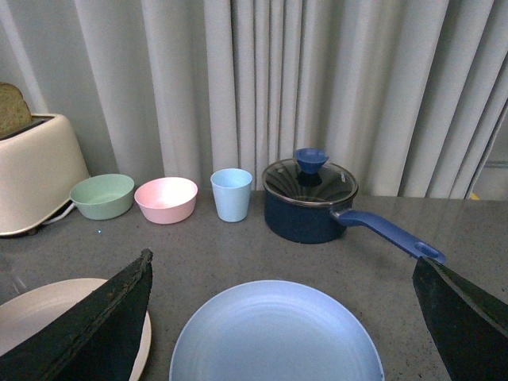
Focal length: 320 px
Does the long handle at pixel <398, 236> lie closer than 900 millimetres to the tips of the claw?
yep
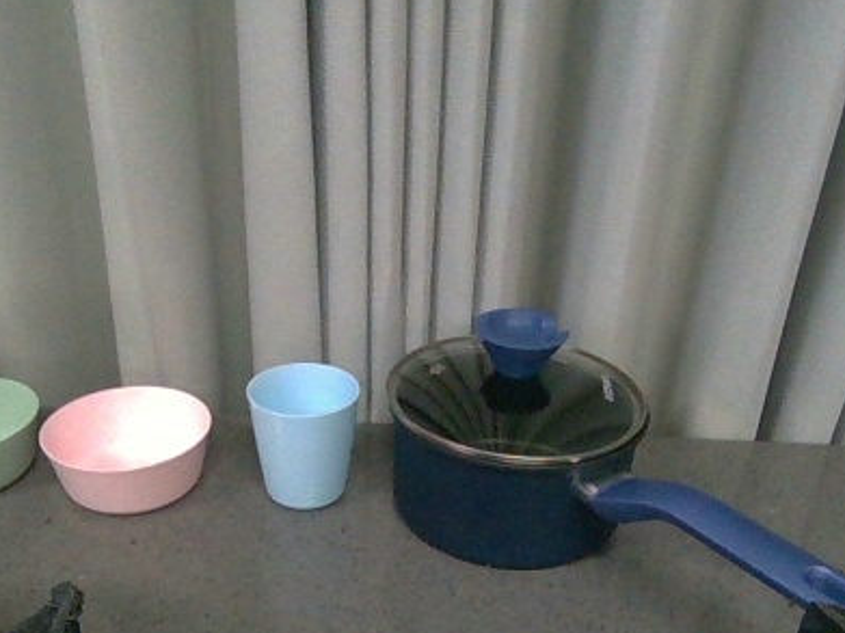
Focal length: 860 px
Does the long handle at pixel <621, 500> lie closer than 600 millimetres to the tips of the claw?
yep
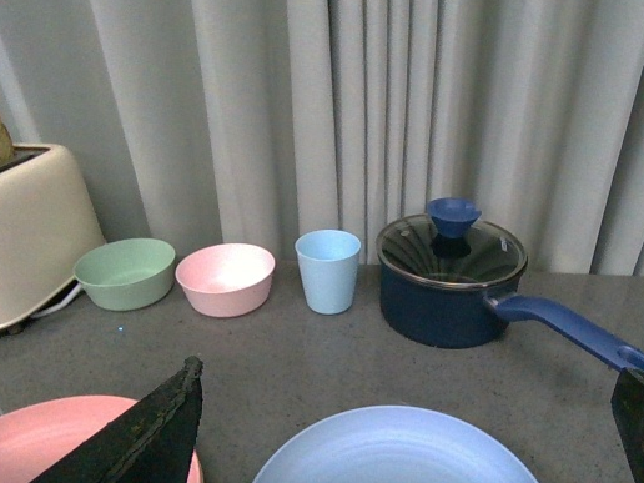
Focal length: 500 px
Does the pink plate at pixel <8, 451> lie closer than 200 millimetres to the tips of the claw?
nope
